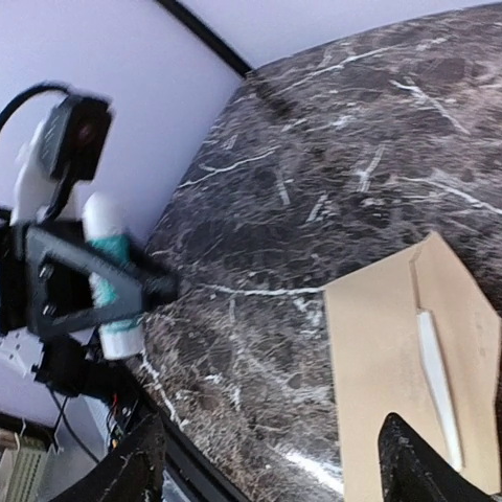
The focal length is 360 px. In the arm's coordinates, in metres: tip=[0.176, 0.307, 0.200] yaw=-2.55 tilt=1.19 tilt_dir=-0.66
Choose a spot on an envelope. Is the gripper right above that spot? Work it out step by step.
Envelope: at (377, 302)
Where the gripper would land: (438, 445)
Offset right in the image ≈ -0.032 m
Offset up in the image ≈ 0.132 m
Image right, in the arm's axes = (cos(yaw), sin(yaw)) = (cos(-2.55), sin(-2.55)) = (-0.830, -0.558)
Image up, in the arm's axes = (-sin(yaw), cos(yaw)) = (0.558, -0.830)
Move = offset right × image right + offset up × image up = -0.032 × (-0.830, -0.558) + 0.132 × (0.558, -0.830) = (0.100, -0.092) m
New position = tip + move = (0.176, 0.307) + (0.100, -0.092) = (0.276, 0.215) m
Length of the move = √(0.100² + (-0.092)²) = 0.136 m
Lined up (within 0.02 m)? 0.136 ≥ 0.02, so no
